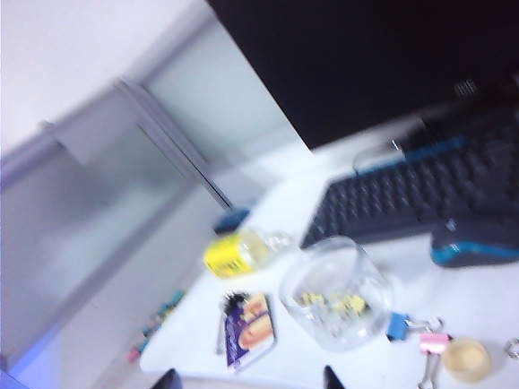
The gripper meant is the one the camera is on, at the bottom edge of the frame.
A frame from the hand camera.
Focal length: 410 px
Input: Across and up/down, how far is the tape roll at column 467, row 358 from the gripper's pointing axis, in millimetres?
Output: In the gripper frame, pointing the fingers straight at the tape roll at column 467, row 358 calls for a shift of 140 mm right and 176 mm down.
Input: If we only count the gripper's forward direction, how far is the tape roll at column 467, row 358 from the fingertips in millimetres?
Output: Roughly 150 mm ahead of the tips.
